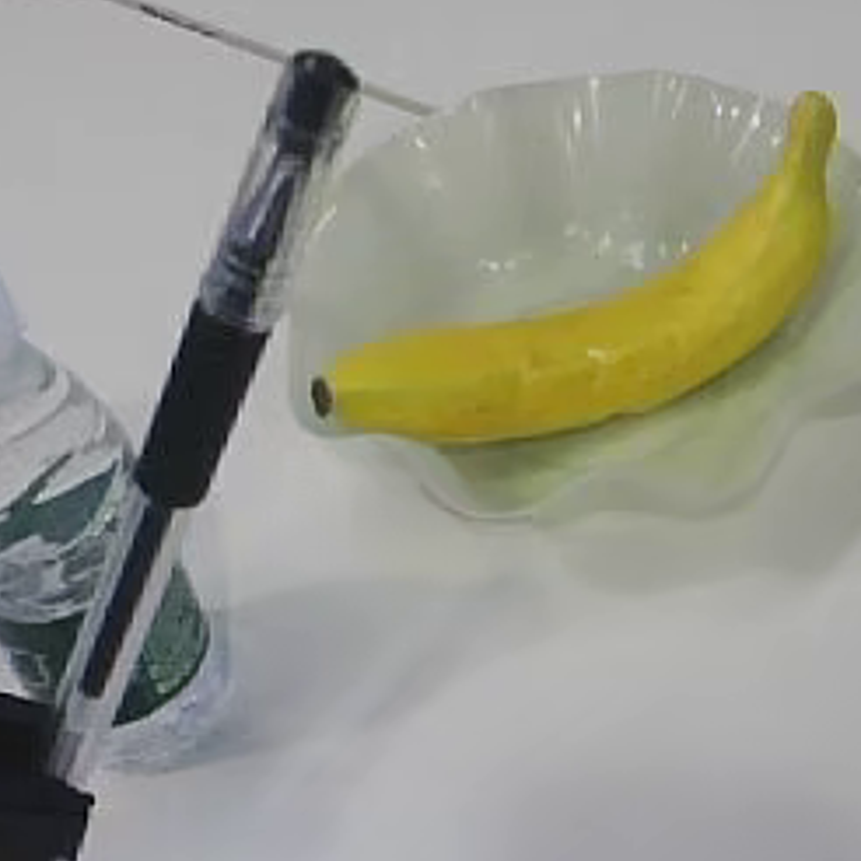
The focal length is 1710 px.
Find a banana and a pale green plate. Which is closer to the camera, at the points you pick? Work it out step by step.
Banana: at (582, 323), depth ≈ 59.9 cm
Pale green plate: at (547, 134), depth ≈ 65.9 cm
Compare the depths: 59.9 < 65.9
Answer: banana
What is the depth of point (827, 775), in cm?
51.2
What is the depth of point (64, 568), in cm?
47.6
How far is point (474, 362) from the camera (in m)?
0.579
